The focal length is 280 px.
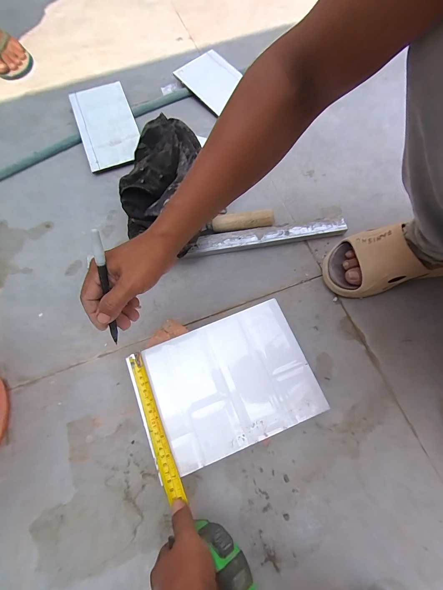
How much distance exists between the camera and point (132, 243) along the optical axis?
322 mm

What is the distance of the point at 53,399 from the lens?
0.46m

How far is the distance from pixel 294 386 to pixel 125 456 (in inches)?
11.05

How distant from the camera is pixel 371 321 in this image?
0.49m

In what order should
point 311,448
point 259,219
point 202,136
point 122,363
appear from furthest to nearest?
point 202,136 → point 259,219 → point 122,363 → point 311,448

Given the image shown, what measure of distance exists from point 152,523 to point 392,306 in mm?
518

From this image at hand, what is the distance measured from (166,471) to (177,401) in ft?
0.28

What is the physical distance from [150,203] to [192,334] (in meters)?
0.26

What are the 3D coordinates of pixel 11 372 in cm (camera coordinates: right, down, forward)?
(-36.2, 13.3, 47.8)

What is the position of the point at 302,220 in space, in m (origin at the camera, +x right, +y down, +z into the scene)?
(0.161, -0.150, 0.554)

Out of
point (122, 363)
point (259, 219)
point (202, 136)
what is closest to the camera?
point (122, 363)

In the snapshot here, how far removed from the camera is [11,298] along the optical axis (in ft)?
1.73

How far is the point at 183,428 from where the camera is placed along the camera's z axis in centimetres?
38.3

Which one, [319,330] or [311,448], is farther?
[319,330]

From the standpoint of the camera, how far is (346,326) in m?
0.49

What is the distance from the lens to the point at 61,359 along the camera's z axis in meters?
0.49

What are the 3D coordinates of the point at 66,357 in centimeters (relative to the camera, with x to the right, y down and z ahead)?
(-27.1, 10.9, 48.6)

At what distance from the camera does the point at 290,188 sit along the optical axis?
1.958ft

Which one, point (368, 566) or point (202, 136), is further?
point (202, 136)

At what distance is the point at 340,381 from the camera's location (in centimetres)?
45.5

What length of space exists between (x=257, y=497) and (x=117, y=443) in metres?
0.23

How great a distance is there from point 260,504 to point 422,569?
0.22 meters
